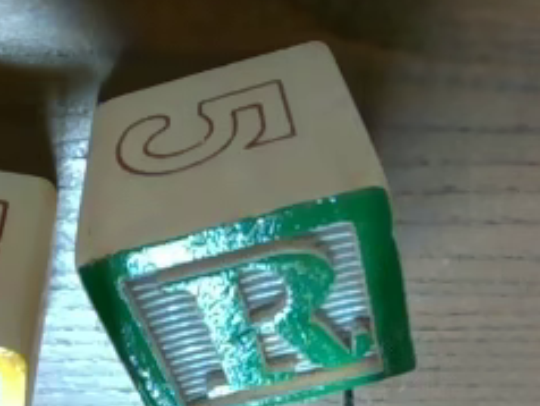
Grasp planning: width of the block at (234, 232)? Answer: ~3.0 cm
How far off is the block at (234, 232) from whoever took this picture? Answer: ~6.9 cm
